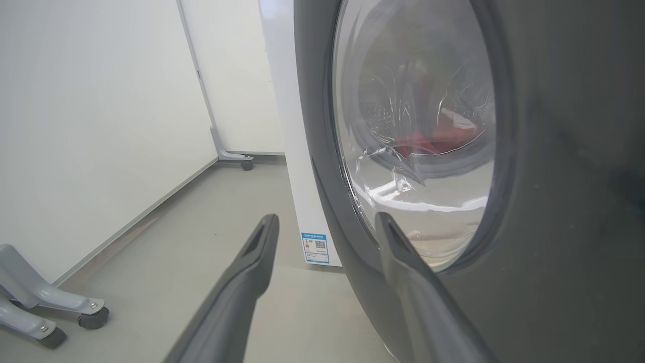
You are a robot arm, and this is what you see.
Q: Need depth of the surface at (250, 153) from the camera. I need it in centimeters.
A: The range from the camera to the surface at (250, 153) is 112.1 cm.
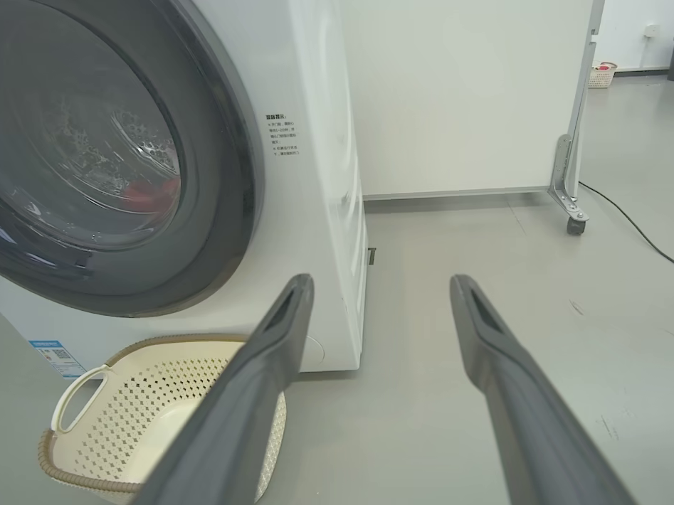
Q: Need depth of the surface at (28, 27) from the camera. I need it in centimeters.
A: The range from the camera to the surface at (28, 27) is 38.1 cm.
